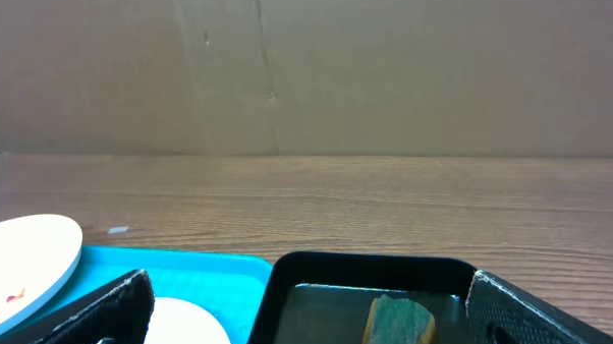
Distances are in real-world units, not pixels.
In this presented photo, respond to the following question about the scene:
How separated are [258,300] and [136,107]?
1.710 ft

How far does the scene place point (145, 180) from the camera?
0.601 metres

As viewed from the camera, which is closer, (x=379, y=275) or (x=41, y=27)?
(x=379, y=275)

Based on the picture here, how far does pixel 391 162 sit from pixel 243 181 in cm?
26.6

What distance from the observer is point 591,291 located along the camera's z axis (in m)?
0.311

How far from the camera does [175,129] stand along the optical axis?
67.7 cm

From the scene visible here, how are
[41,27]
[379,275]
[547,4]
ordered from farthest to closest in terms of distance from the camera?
[41,27] → [547,4] → [379,275]

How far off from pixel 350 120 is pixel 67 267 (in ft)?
1.529

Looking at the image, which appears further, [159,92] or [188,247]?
[159,92]

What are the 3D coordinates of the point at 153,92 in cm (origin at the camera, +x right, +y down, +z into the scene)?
(-30.1, -15.7, 64.5)

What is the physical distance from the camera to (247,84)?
60.6 cm

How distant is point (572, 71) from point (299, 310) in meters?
0.553

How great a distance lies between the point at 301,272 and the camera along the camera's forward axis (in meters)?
0.331

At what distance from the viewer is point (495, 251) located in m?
0.370

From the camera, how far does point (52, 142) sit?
0.752 meters

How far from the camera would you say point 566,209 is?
0.433 meters

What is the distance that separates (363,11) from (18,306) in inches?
22.24

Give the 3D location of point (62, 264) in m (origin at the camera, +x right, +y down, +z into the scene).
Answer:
(-0.267, 0.101, 0.362)

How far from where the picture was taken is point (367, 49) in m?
0.545

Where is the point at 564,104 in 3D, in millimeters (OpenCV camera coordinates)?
(427, -112, 536)

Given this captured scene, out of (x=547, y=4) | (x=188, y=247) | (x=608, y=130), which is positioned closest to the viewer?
(x=188, y=247)

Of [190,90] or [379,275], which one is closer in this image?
[379,275]

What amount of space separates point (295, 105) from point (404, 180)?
0.782 feet
